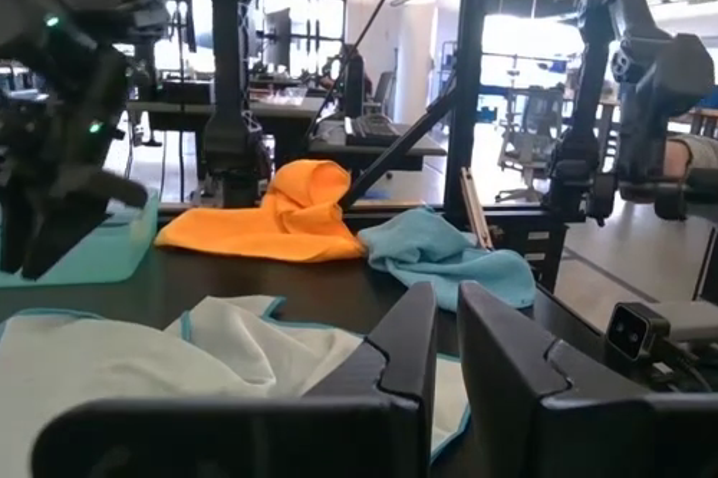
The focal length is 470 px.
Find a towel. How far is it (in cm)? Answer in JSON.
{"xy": [295, 231], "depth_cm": 67.0}
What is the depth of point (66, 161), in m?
0.365
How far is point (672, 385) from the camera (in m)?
0.404
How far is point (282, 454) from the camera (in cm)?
3.6
